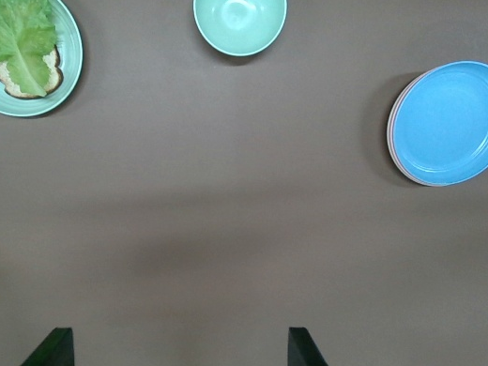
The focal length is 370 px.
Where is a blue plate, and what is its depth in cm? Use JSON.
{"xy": [449, 122], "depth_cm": 61.0}
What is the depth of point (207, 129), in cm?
60.4
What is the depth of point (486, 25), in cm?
58.6
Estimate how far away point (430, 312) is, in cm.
69.5
